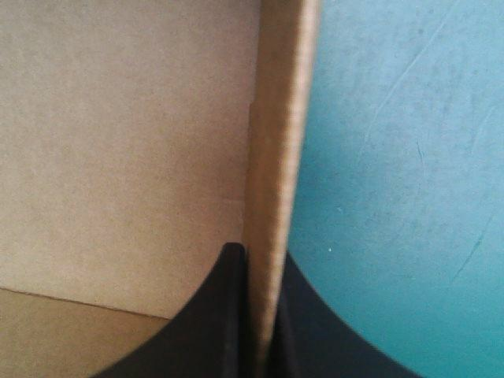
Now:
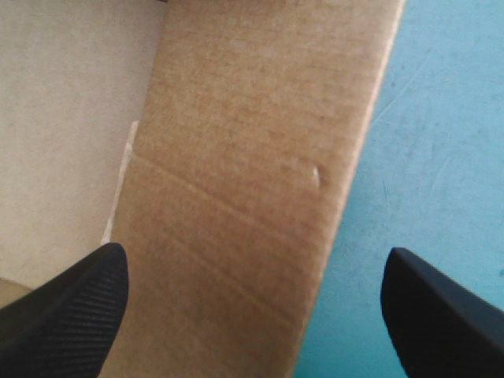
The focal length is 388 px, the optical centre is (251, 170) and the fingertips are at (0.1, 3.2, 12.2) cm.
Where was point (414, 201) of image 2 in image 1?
[454, 161]
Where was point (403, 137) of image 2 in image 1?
[437, 90]
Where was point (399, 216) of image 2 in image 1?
[438, 179]
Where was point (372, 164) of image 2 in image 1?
[402, 125]
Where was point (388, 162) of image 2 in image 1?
[421, 120]
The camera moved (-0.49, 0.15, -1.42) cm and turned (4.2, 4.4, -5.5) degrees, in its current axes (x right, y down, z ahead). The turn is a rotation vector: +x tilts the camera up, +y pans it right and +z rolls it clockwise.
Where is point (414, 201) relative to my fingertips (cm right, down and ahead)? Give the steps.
Match in image 1: (454, 161)
Lens distortion: small
Corrected for the turn = (454, 161) rotated by (-4.2, -4.4, 5.5) degrees = (417, 207)
Parallax in y = 207 − 201 = 6 px, too small to triangulate
Depth by eye ≈ 20.8 cm
Right of the camera = (x − centre x) × depth / focal length = (414 − 251) × 20.8 / 388 = 8.7 cm
Down from the camera = (y − centre y) × depth / focal length = (201 − 170) × 20.8 / 388 = 1.7 cm
Offset = (right, down, depth) − fingertips = (8.7, 1.7, 20.8) − (0.1, 3.2, 12.2) = (8.6, -1.5, 8.6) cm
Between the fingers? no
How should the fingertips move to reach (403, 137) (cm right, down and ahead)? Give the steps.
Match in image 1: (437, 90)
Lens distortion: small
Corrected for the turn = (437, 90) rotated by (-4.2, -4.4, 5.5) degrees = (405, 137)
Parallax in x = 405 − 403 = 2 px, too small to triangulate
Depth by eye ≈ 20.6 cm
Right of the camera = (x − centre x) × depth / focal length = (403 − 251) × 20.6 / 388 = 8.1 cm
Down from the camera = (y − centre y) × depth / focal length = (137 − 170) × 20.6 / 388 = -1.8 cm
Offset = (right, down, depth) − fingertips = (8.1, -1.8, 20.6) − (0.1, 3.2, 12.2) = (8.0, -5.0, 8.4) cm
Between the fingers? no
